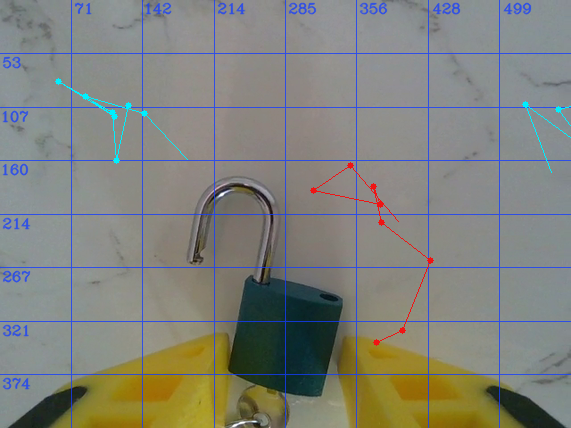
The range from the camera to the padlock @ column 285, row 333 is 3 inches.
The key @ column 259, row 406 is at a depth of 4 inches.
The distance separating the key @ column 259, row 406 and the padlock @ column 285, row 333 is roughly 1 inch.
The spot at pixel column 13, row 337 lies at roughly 4 inches from the camera.
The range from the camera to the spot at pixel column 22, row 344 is 4 inches.
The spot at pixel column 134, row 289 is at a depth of 4 inches.
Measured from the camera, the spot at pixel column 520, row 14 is 3 inches away.
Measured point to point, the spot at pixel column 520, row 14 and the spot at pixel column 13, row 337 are 6 inches apart.
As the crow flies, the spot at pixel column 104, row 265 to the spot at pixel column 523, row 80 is 5 inches.
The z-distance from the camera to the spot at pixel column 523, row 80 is 3 inches.
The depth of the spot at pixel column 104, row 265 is 4 inches.
